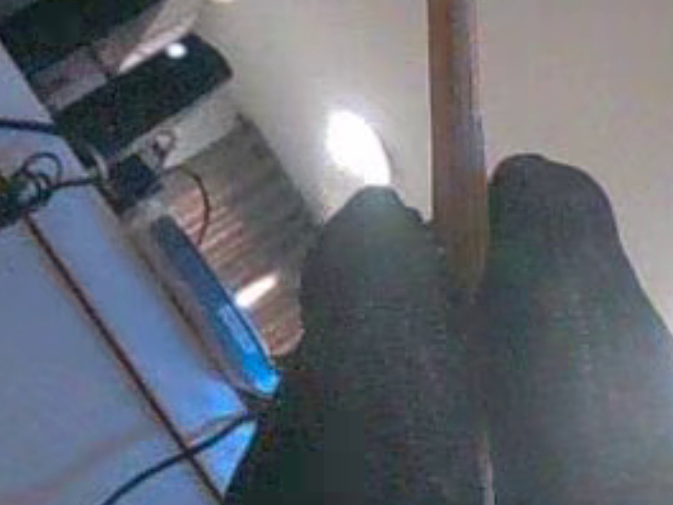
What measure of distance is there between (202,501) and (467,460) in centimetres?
49.7

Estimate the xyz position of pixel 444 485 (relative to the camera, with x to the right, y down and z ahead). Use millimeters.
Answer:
(7, 14, 64)

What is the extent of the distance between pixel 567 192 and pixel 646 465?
0.101 feet

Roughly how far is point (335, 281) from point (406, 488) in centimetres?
2.1

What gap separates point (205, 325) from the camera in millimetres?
513

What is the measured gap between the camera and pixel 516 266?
0.270 ft

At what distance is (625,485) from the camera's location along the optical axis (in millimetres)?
63

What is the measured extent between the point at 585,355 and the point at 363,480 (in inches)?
0.71

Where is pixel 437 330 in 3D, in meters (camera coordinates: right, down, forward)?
(0.007, 0.006, 0.075)

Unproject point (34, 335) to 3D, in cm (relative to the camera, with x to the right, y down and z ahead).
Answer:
(-14.8, 4.1, 51.9)

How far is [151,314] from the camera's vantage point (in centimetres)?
52.2

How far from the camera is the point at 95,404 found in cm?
52.8

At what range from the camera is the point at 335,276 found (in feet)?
0.263

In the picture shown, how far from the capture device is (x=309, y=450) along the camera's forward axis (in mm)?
66

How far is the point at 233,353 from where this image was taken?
513mm

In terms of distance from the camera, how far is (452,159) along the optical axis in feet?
0.311
